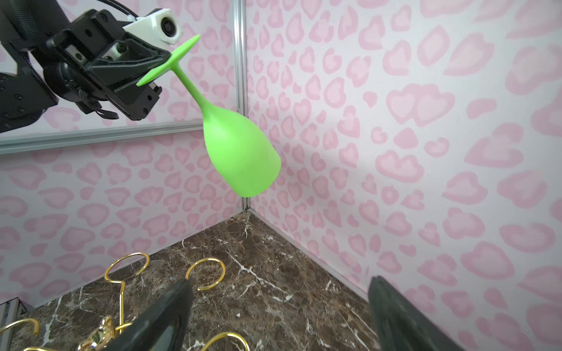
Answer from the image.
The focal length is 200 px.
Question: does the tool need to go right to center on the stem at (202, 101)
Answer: No.

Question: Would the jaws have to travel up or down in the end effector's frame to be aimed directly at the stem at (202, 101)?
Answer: The gripper should go up.

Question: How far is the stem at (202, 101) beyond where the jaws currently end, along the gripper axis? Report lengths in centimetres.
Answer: That'd be 17.1cm.

